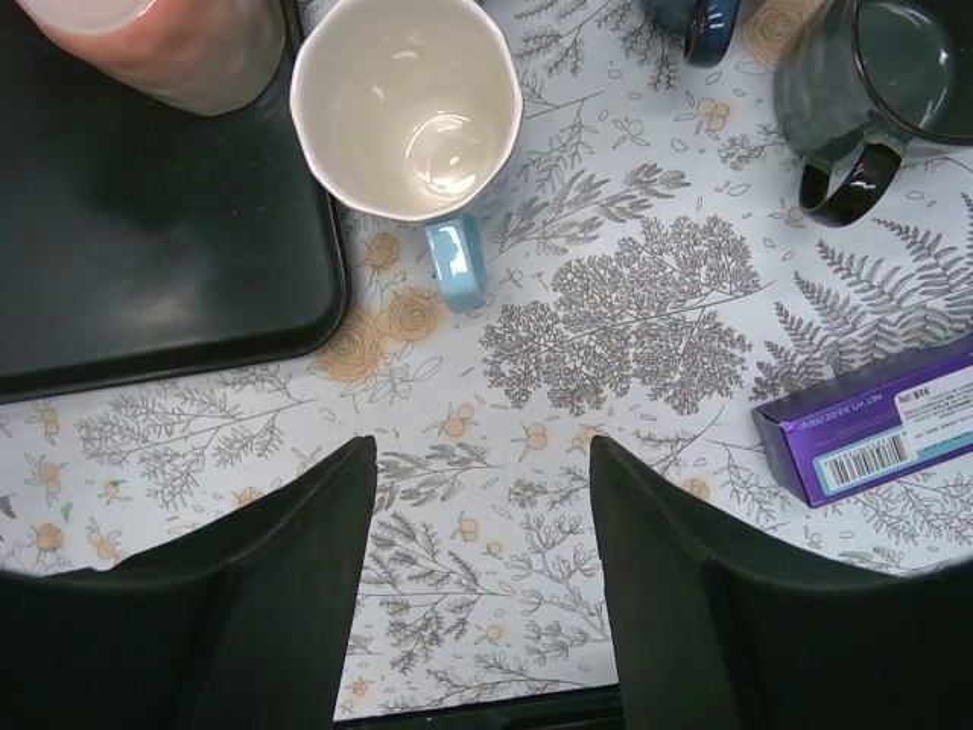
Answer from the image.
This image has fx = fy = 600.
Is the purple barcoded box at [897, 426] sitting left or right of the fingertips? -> right
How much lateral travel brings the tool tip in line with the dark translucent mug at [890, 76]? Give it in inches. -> right by 7.8
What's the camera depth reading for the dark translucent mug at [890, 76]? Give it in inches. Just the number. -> 11.3
